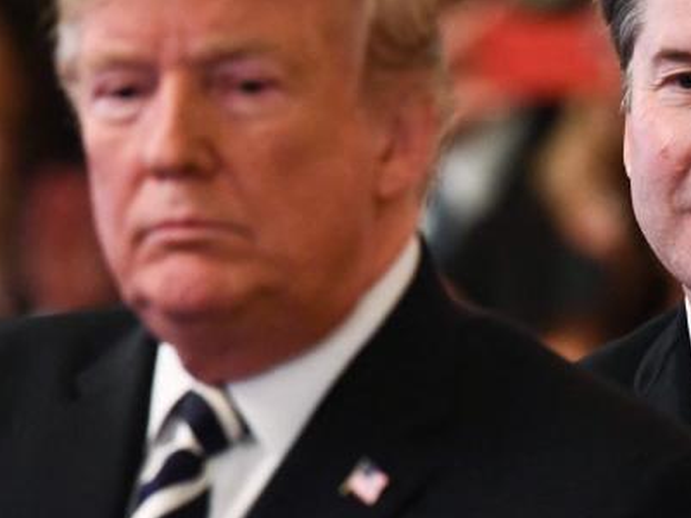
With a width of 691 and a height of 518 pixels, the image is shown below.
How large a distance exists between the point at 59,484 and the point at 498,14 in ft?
31.4

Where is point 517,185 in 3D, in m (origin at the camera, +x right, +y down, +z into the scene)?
(0.40, -0.17, 13.68)

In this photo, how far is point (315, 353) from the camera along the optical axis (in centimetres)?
514

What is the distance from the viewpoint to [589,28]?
14.4 meters

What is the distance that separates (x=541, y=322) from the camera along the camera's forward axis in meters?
13.3

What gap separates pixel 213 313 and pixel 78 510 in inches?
11.6

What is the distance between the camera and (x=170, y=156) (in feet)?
16.3

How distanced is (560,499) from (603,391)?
21 centimetres

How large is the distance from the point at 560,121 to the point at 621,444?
29.3 feet

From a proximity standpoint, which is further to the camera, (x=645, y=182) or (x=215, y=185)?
(x=645, y=182)

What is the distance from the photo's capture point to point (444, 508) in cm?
501

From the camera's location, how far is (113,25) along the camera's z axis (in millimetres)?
5007

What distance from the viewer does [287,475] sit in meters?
5.06

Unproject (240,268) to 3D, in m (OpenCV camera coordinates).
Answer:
(-0.09, 0.01, 5.00)

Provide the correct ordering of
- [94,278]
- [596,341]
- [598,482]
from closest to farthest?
[598,482], [596,341], [94,278]

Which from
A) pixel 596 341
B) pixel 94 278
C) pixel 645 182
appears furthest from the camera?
pixel 94 278

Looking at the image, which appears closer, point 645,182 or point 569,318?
point 645,182

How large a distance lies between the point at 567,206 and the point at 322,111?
8.39m

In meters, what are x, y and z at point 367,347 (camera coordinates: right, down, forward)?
(0.02, 0.08, 5.14)

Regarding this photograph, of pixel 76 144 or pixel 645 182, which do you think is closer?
pixel 645 182

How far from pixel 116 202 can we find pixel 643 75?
0.99m

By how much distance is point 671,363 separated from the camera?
20.3 ft

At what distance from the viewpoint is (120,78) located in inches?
198
